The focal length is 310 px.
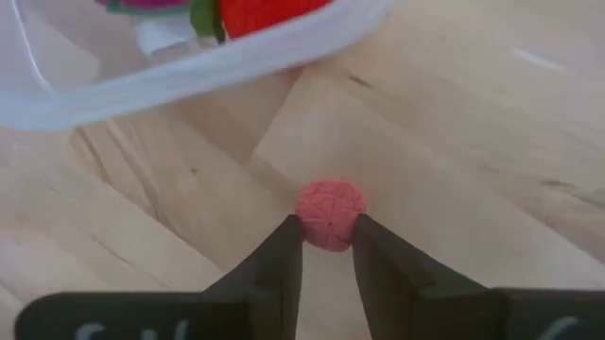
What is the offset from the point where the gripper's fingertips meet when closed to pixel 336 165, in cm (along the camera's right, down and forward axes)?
(0.4, -2.1, 1.1)

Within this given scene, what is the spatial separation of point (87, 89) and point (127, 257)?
8.2 cm

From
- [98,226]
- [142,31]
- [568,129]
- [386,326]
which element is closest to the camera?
[386,326]

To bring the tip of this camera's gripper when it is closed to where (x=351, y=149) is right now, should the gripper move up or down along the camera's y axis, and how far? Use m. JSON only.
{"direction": "up", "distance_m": 0.027}

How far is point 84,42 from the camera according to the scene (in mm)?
135

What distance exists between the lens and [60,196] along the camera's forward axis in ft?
0.502

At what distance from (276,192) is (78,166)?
0.329 ft

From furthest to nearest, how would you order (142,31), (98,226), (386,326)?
(98,226), (142,31), (386,326)

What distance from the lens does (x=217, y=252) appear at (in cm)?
13.7

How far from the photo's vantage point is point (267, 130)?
12.4 cm

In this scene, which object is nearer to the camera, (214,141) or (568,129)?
(568,129)

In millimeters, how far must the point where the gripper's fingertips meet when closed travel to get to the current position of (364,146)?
32

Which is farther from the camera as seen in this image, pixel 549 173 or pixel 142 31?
pixel 142 31

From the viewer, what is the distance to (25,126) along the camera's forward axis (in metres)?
0.150

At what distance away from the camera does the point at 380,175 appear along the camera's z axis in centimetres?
11.7

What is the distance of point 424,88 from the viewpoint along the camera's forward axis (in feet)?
0.356

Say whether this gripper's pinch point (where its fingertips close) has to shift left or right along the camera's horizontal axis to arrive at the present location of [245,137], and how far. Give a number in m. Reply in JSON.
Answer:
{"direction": "left", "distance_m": 0.033}

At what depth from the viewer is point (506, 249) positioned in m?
0.111

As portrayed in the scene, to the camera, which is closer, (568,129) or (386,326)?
(386,326)

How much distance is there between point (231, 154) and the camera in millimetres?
129

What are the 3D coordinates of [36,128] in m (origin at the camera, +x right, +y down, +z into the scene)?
(-0.129, -0.021, 0.149)

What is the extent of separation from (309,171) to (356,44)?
0.166ft

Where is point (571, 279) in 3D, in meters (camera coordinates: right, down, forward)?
(0.097, 0.038, 0.108)

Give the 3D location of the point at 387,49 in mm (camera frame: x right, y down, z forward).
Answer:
(31, -44, 109)

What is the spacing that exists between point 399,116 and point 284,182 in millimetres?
51

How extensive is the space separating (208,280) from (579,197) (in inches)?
5.86

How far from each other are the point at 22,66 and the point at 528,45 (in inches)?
8.35
